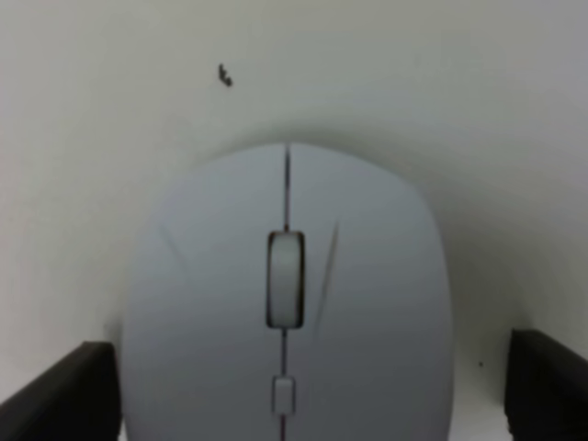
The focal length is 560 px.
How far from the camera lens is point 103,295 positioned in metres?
0.124

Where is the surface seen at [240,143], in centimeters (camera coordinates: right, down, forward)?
(-1.1, -1.6, 11.5)

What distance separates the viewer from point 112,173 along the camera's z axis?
0.117 metres

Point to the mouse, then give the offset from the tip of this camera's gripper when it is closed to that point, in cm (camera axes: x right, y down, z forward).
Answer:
(287,304), offset (-0.4, -1.5, -2.1)

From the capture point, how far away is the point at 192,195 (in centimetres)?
10.4

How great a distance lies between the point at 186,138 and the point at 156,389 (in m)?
0.049

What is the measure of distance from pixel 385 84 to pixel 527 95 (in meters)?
0.028

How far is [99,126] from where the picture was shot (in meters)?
0.114

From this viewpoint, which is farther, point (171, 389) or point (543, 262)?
point (543, 262)

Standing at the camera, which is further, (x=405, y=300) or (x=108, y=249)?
(x=108, y=249)

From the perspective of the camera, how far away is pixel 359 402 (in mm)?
99

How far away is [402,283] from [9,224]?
83 mm

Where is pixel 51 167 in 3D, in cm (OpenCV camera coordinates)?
(-5.0, -1.1, 11.7)

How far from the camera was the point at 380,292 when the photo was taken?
100 mm

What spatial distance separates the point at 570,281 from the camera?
0.400ft

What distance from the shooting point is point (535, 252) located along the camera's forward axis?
120 millimetres

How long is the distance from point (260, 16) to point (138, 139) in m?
0.035
